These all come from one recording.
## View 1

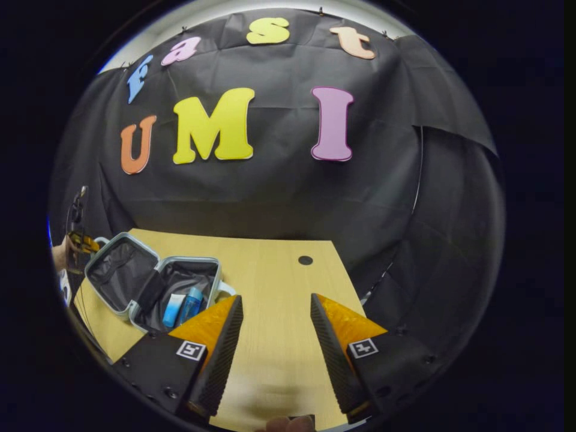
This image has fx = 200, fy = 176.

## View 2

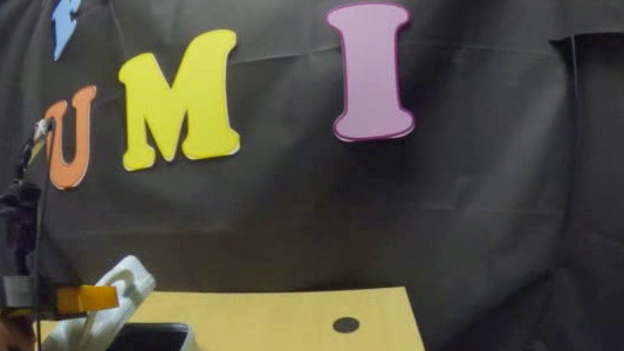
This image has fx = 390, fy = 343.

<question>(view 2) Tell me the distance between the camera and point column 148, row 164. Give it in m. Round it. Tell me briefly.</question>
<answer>0.87 metres or so.</answer>
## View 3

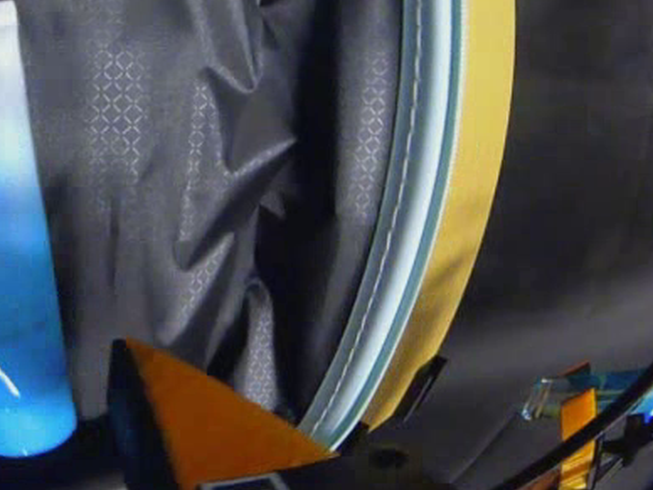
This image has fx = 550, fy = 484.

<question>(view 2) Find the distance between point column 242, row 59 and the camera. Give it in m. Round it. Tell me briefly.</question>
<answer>About 0.82 metres.</answer>
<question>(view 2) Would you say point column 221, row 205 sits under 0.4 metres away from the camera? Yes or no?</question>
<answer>no</answer>
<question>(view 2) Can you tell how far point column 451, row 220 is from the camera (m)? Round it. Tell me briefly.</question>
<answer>0.82 metres, roughly.</answer>
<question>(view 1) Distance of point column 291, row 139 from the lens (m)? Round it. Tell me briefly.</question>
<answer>It's about 0.70 metres away.</answer>
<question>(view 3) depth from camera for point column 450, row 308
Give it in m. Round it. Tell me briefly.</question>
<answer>Looks like 0.49 metres.</answer>
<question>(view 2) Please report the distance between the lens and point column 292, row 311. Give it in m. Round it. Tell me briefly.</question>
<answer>Depth: 0.80 metres.</answer>
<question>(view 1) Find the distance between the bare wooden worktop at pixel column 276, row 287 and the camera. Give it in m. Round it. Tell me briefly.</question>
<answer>That's 0.58 metres.</answer>
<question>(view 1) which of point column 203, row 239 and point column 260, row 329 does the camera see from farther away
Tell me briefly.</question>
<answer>The farther one is point column 203, row 239.</answer>
